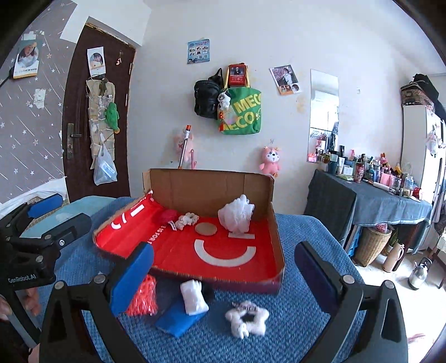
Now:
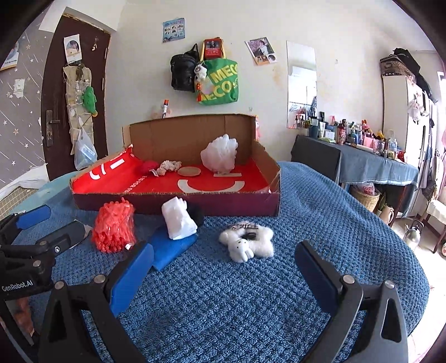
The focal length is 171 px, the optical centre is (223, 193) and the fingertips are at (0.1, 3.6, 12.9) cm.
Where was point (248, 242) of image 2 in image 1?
[246, 325]
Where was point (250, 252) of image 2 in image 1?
[246, 332]
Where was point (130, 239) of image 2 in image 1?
[153, 309]
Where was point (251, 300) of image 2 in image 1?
out of view
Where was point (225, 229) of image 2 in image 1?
[231, 309]
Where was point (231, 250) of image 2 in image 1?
[232, 329]
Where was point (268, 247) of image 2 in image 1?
[261, 329]
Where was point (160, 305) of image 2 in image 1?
[177, 361]
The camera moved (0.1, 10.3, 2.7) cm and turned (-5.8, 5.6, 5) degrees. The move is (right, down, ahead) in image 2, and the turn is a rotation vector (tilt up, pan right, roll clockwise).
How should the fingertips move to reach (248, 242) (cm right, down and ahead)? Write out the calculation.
In image 1: (246, 325)
Lens distortion: too large to triangulate
Depth by eye ≈ 17.0 cm
Right of the camera ≈ 2.6 cm
Down from the camera ≈ 5.0 cm
Offset = (right, down, depth) - fingertips = (2.6, 5.0, 17.0) - (0.1, 3.6, 12.9) = (2.5, 1.4, 4.1) cm
Would the fingertips close on that exact spot? no
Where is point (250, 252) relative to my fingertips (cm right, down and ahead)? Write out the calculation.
In image 1: (246, 332)
Lens distortion: too large to triangulate
Depth by eye ≈ 16.0 cm
Right of the camera ≈ 2.6 cm
Down from the camera ≈ 5.7 cm
Offset = (right, down, depth) - fingertips = (2.6, 5.7, 16.0) - (0.1, 3.6, 12.9) = (2.5, 2.1, 3.1) cm
Would the fingertips close on that exact spot? no
